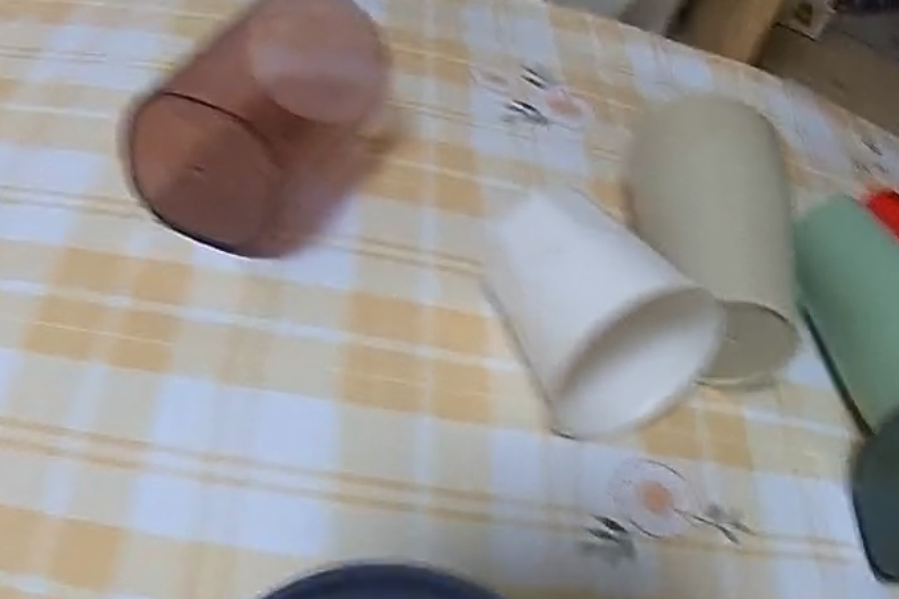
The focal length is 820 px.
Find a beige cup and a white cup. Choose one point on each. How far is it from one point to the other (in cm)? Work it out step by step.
Beige cup: pixel (705, 160), depth ≈ 29.1 cm
White cup: pixel (653, 345), depth ≈ 26.7 cm
Difference in the image plane ≈ 8.4 cm
Depth difference = 29.1 - 26.7 = 2.4 cm
Total distance = √(difference in the image plane² + depth difference²) = √(8.4² + 2.4²) = 8.7 cm
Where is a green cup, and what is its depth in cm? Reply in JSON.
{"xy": [898, 334], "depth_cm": 27.5}
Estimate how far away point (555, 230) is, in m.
0.26
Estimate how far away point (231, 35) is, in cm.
26.8
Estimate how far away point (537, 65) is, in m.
0.42
